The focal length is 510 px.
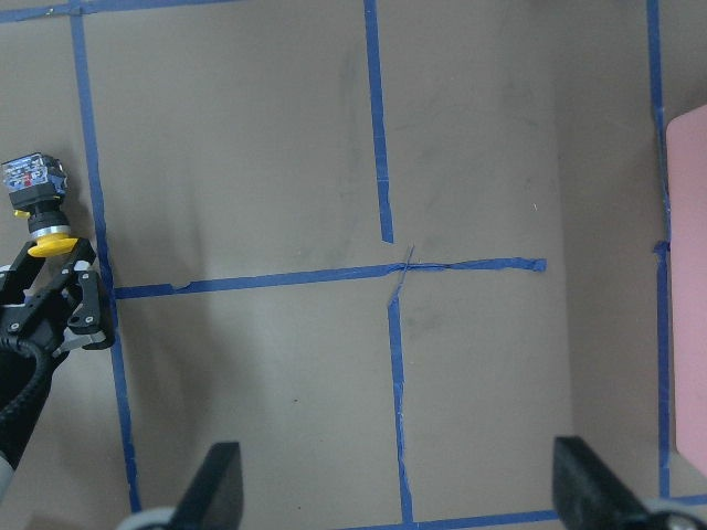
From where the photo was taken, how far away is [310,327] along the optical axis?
1.463 feet

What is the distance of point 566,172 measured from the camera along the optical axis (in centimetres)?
43.5

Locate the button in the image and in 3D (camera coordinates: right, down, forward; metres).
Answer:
(33, 193), at (-0.253, -0.058, 0.403)

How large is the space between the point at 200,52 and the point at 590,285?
1.261 ft

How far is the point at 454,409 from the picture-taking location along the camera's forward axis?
0.455m

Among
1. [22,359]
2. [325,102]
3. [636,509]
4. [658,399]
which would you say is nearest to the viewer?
[636,509]

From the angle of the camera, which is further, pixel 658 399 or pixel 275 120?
pixel 658 399

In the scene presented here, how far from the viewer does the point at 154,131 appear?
42.8 centimetres

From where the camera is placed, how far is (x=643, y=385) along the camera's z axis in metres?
0.455

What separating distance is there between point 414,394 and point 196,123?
299 mm

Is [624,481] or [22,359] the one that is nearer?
[22,359]

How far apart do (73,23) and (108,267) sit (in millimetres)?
202

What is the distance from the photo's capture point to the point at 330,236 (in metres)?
0.438

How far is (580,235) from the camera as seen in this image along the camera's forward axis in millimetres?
441

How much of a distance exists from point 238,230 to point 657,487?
17.44 inches

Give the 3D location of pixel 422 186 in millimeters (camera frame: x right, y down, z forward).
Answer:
(57, -69, 435)

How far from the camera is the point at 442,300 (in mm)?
445

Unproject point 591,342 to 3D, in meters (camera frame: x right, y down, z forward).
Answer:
(0.208, 0.067, 0.451)
